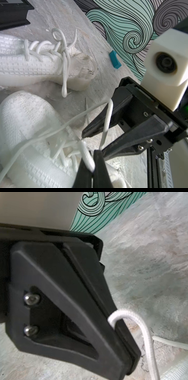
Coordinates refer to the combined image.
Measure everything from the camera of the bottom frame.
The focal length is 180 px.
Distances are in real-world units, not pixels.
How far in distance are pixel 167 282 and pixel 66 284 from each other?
0.717ft

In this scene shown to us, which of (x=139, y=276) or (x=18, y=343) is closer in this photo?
(x=18, y=343)

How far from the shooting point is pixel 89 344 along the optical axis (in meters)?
0.10

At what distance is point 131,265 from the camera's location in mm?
374

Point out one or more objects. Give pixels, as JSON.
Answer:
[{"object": "lace strand", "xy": [156, 376]}]

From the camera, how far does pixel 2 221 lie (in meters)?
0.11

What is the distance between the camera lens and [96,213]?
70.0 cm

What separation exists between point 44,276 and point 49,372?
246mm

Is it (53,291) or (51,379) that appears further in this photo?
(51,379)

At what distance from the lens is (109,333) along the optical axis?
8.6 cm

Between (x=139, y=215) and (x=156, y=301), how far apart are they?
368mm

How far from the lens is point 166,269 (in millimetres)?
295

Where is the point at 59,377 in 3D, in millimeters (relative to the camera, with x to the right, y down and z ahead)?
(-48, 127, 276)

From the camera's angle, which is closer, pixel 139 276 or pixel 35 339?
pixel 35 339

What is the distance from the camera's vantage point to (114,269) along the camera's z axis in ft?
1.34

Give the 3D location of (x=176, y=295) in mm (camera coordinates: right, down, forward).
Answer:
(120, 12, 240)

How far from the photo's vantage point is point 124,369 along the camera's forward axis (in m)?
0.08
